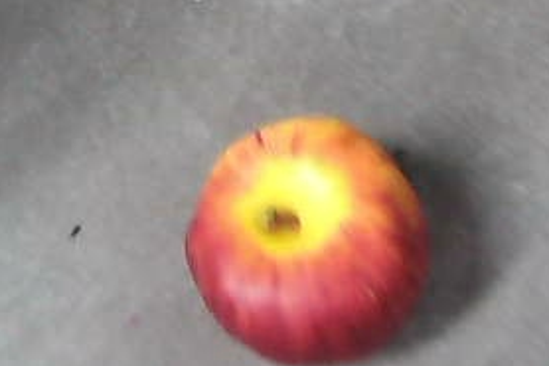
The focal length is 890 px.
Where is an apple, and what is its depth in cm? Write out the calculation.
Pixel: (309, 234)
Edges: (209, 175), (412, 310)
Apparent span = √((412 − 209)² + (310 − 175)²) = 244 px
Physical span ≈ 7.1 cm
Distance = focal length × physical span / apparent span = 890 × 7.1 / 244 = 25.9 cm
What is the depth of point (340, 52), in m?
0.328
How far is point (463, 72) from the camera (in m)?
0.314
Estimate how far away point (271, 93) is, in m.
0.330
